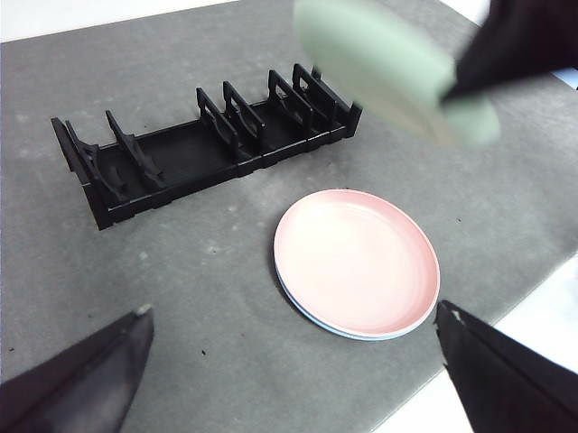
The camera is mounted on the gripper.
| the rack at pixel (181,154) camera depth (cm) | 57.6 |
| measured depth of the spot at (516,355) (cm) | 8.7 |
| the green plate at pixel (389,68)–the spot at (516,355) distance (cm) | 23.3 |
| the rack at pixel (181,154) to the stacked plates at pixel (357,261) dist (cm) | 28.5 |
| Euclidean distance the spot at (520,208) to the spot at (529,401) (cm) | 62.0 |
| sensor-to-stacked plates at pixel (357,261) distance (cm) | 50.8 |
